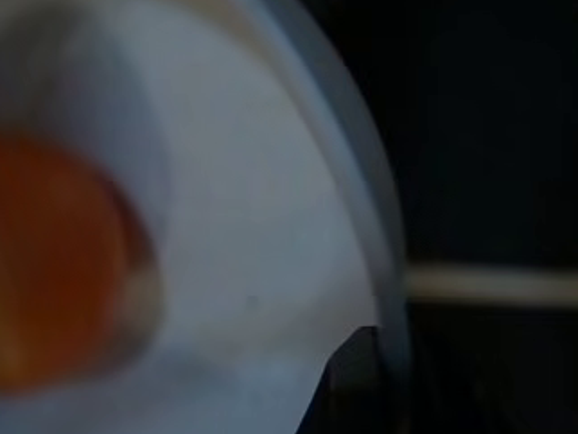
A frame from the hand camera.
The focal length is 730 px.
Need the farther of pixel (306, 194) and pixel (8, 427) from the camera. Pixel (8, 427).
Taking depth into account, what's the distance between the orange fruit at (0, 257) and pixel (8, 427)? 42 millimetres.
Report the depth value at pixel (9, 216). 147 millimetres.
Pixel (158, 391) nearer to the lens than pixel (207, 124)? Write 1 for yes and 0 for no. 0
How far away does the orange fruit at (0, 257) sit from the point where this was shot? 146 millimetres.
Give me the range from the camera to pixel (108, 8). 137 millimetres.
